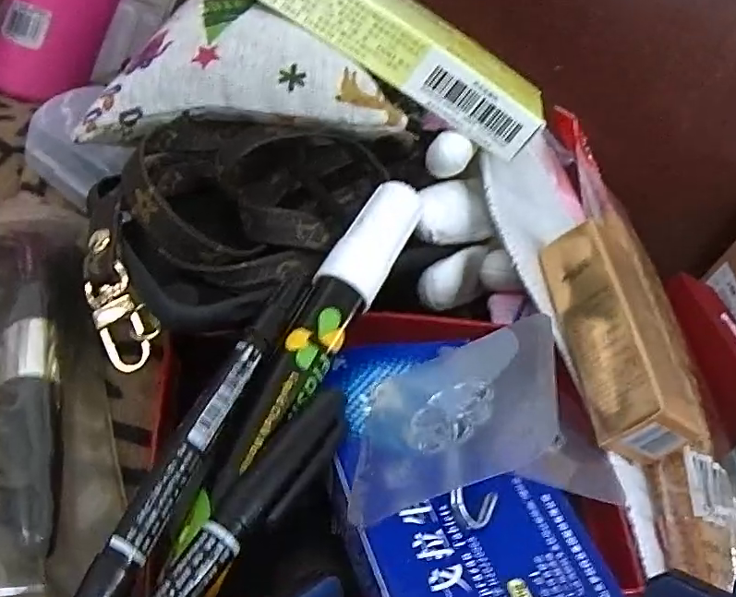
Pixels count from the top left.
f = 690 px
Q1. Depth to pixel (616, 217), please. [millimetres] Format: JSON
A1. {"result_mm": 293}

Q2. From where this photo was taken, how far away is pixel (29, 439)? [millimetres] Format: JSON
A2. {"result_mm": 161}

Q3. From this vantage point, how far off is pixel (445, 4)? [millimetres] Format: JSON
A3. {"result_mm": 352}

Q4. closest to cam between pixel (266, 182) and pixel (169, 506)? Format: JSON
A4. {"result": "pixel (169, 506)"}

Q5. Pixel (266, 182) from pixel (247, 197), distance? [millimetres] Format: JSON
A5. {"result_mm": 10}

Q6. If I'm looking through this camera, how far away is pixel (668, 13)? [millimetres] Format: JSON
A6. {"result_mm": 343}

